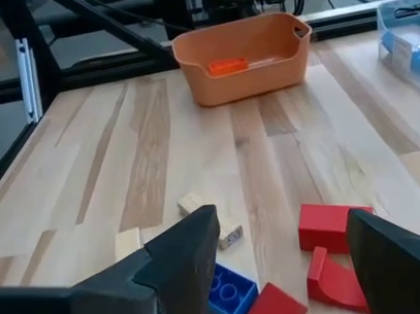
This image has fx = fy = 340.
Left/right offset of the blue brick located at (230, 293) with respect to the end effector? No need to be exact.

left 31 millimeters

How far is it, along the gripper's heading, from the fingertips to the blue brick located at (230, 293)? No need to be exact.

112 millimeters

wrist view, how much up or down to line the jaws with the blue brick located at (230, 293)? No need to be exact.

down 127 millimeters

